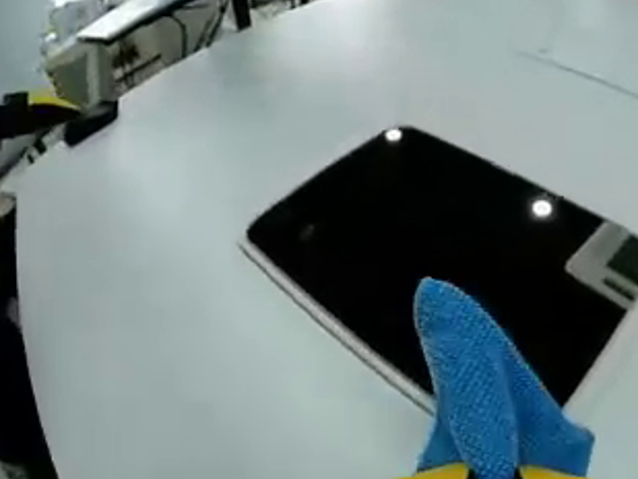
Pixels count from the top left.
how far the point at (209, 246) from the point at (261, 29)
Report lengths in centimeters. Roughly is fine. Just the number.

53

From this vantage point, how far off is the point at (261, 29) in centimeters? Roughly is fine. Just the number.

70

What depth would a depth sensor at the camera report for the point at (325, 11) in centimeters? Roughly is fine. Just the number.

71

